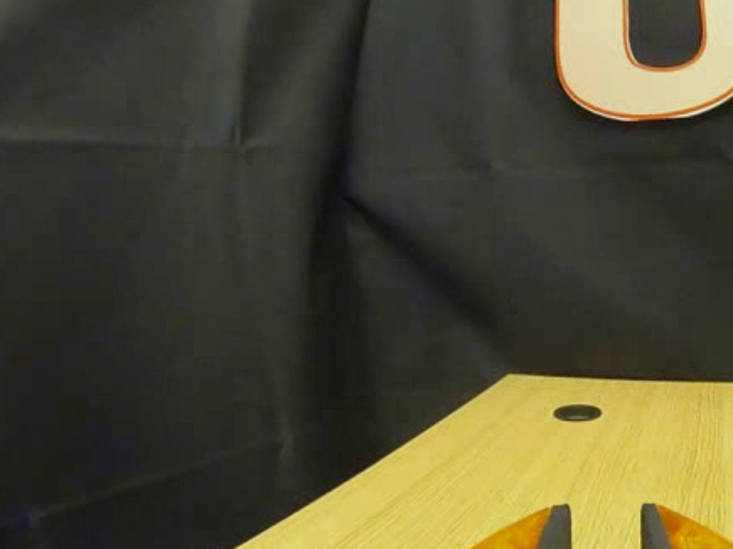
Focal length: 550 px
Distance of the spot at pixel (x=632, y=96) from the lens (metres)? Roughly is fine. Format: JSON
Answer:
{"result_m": 0.64}
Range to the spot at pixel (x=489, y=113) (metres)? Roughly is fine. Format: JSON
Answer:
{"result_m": 0.78}
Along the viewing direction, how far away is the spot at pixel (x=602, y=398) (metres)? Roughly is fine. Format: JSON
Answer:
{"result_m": 0.64}
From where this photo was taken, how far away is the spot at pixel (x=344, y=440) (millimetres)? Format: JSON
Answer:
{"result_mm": 796}
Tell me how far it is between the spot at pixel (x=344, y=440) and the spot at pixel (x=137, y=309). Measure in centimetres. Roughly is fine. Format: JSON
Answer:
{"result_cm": 39}
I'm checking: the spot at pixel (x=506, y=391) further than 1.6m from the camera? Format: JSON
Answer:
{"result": false}
